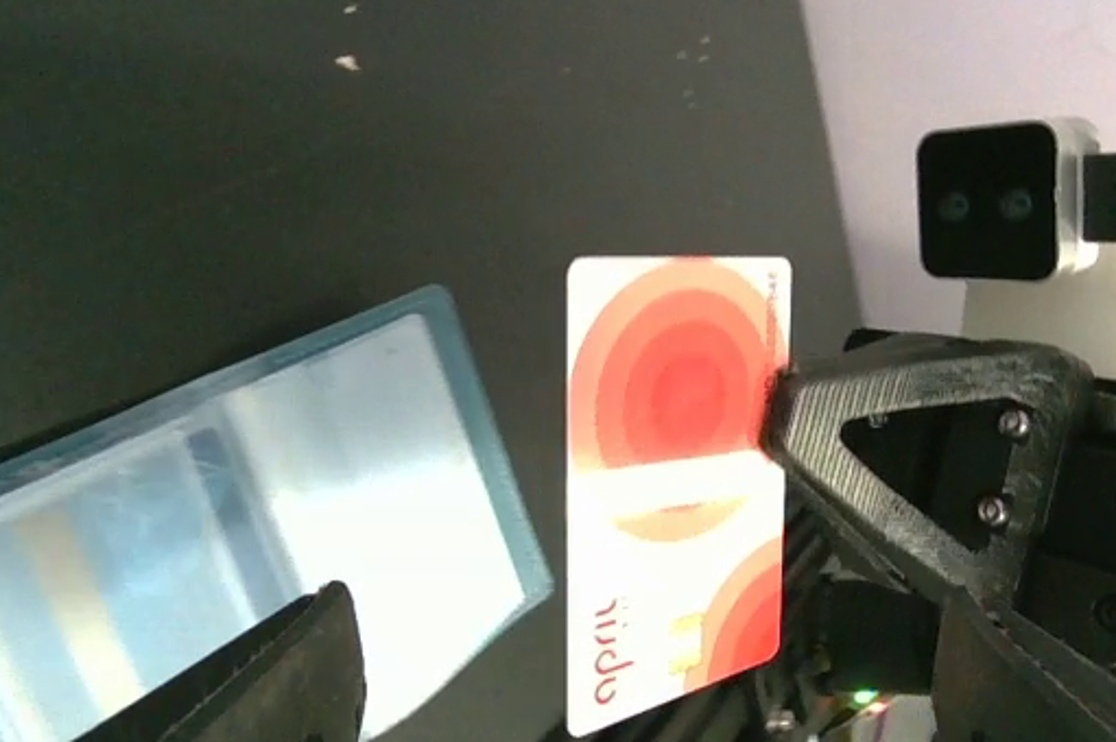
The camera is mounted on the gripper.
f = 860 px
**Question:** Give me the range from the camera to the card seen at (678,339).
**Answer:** The camera is 16.2 cm from the card seen at (678,339).

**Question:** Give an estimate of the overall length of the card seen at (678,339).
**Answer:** My estimate is 9.0 cm.

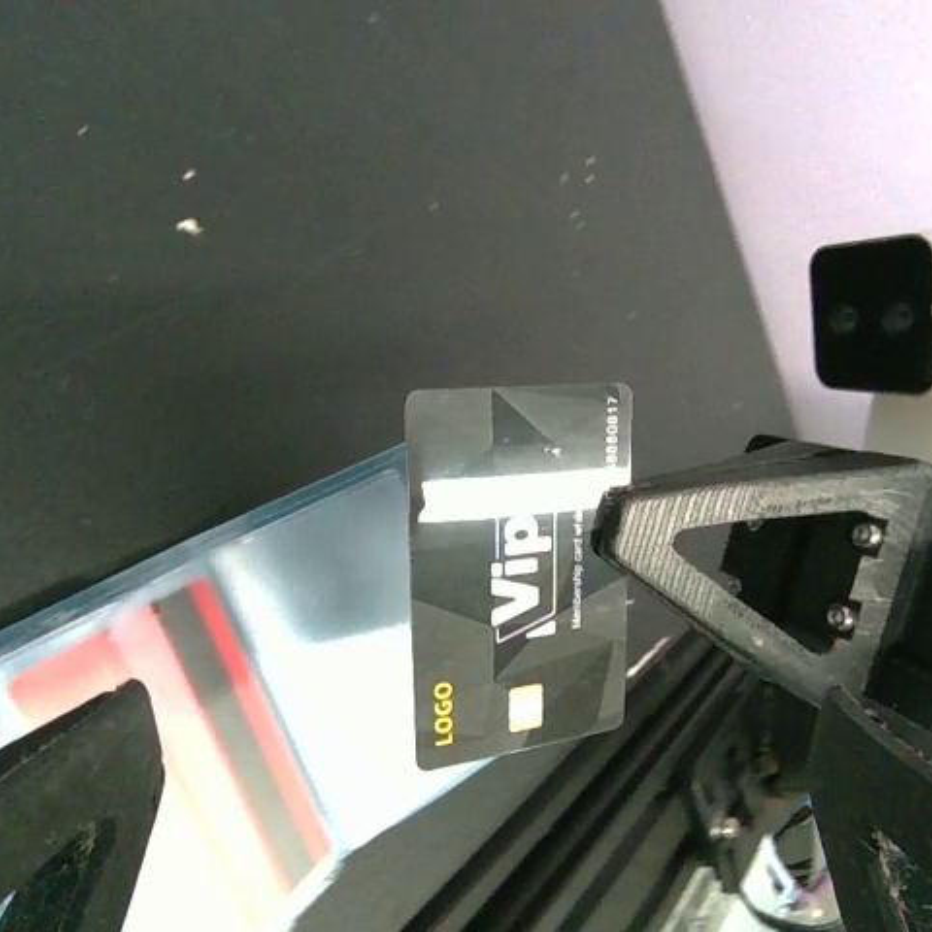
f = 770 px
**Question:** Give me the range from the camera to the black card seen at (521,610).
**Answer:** The camera is 17.5 cm from the black card seen at (521,610).

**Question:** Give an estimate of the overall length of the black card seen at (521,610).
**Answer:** My estimate is 8.4 cm.

